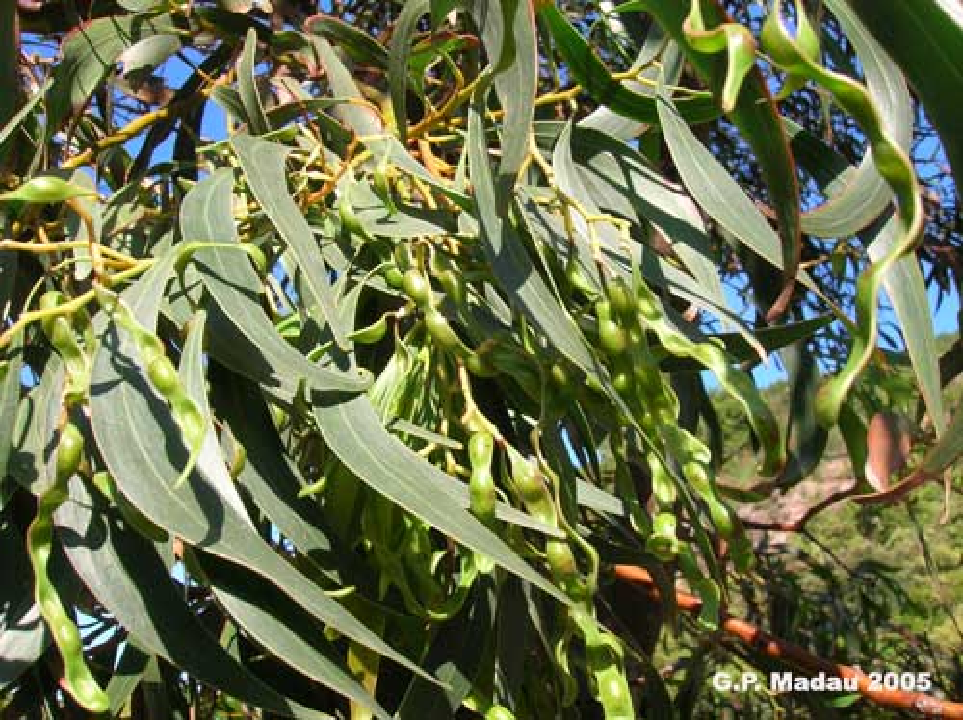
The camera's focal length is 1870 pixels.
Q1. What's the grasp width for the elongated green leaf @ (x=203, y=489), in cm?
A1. 2.8

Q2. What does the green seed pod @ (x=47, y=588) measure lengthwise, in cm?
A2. 8.8

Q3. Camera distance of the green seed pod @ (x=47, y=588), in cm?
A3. 58.3

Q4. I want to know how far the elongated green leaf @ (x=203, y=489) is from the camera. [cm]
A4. 61.4

